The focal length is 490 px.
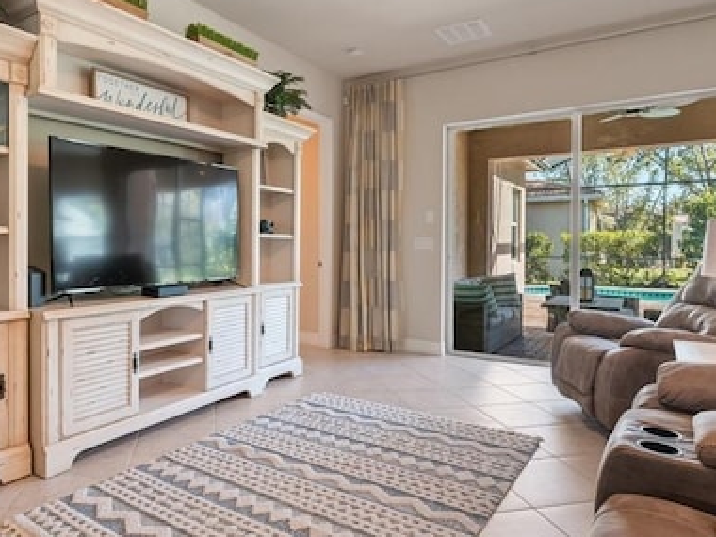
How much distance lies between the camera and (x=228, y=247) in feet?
10.6

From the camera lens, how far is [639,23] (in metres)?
3.82

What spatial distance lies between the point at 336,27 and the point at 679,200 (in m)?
2.99

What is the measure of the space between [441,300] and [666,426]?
3.15 meters

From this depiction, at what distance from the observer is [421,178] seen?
188 inches

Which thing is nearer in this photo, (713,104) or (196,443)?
(196,443)

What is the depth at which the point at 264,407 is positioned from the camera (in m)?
3.11

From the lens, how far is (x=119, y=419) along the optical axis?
7.92ft

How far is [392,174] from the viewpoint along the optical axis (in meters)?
4.79

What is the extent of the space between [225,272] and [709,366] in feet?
8.40

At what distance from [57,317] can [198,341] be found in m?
1.00

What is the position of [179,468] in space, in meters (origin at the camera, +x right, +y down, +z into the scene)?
(-0.83, 0.91, 2.21)

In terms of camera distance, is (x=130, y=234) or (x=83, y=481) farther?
(x=130, y=234)

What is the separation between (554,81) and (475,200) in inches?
48.4

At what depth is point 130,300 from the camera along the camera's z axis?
250cm

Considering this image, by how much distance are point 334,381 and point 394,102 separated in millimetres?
2717

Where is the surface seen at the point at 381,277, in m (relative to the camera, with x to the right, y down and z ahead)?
(0.20, 0.08, 4.86)

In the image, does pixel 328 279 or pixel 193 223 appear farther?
pixel 328 279

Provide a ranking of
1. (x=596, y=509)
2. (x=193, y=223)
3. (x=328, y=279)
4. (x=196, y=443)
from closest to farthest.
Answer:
(x=596, y=509) < (x=196, y=443) < (x=193, y=223) < (x=328, y=279)

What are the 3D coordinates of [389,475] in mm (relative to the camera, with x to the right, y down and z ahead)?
(122, 924, 2258)

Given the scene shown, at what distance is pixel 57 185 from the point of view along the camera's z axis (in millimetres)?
2208

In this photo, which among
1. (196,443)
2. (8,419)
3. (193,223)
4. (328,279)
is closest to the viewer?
(8,419)

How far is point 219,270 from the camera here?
10.4 feet
